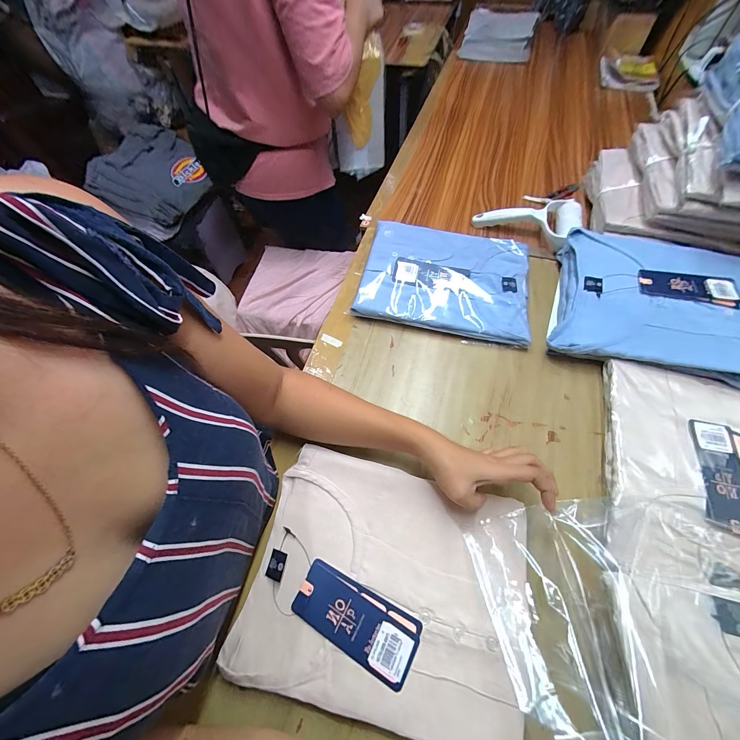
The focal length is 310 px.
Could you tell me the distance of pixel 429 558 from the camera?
0.318 metres

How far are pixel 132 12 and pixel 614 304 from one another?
76.94 inches

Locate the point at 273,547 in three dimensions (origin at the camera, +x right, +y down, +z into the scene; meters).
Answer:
(-0.101, 0.186, 0.327)

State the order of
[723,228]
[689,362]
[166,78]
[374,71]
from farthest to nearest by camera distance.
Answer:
[166,78], [374,71], [723,228], [689,362]

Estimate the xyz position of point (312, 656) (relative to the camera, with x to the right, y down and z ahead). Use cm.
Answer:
(-5.3, 26.3, 28.5)

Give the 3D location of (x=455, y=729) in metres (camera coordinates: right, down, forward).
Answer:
(0.070, 0.297, 0.257)

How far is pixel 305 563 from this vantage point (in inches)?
12.63

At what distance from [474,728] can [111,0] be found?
118.35 inches

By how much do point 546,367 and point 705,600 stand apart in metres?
0.276

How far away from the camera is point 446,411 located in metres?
0.423

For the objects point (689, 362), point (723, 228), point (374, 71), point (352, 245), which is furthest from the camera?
point (352, 245)

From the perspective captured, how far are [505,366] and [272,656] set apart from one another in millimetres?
426

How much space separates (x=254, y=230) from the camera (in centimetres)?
164.8

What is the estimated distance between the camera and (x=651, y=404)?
0.392 meters

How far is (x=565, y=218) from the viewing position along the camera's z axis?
1.895ft

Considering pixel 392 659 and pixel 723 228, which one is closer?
pixel 392 659

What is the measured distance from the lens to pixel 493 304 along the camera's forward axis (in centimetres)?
47.7

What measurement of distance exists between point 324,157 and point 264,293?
0.383 m

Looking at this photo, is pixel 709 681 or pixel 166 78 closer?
pixel 709 681

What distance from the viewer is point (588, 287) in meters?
0.450

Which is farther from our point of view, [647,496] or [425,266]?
[425,266]

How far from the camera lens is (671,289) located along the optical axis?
0.431 m

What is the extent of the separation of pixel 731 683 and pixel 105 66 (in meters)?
2.967
